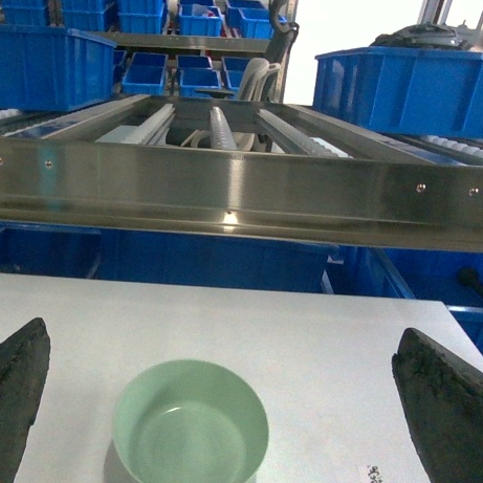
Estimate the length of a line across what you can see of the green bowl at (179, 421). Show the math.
Physical span ≈ 12.3 cm
Edge pixels: (112, 421), (266, 421)
Span in pixels = 266 - 112 = 154 px
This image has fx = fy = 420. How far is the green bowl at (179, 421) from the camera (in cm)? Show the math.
Depth = focal length * physical span / span in pixels = 420 * 12.3 / 154 = 33.5 cm
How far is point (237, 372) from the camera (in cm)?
42.3
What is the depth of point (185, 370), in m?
0.373
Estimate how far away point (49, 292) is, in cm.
52.1
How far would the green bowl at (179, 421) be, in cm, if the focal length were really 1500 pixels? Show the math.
Depth = focal length * physical span / span in pixels = 1500 * 12.3 / 154 = 119.8 cm
